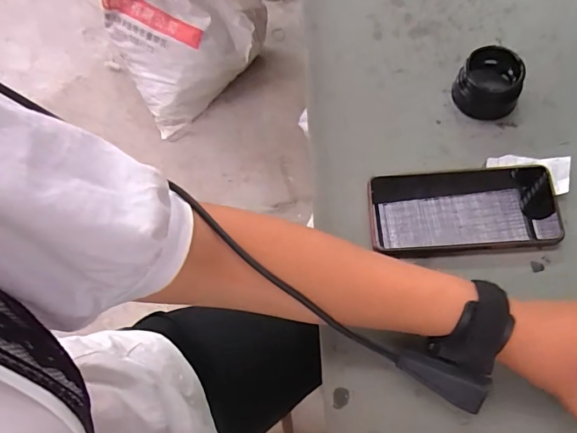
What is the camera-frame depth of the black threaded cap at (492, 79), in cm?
42.4
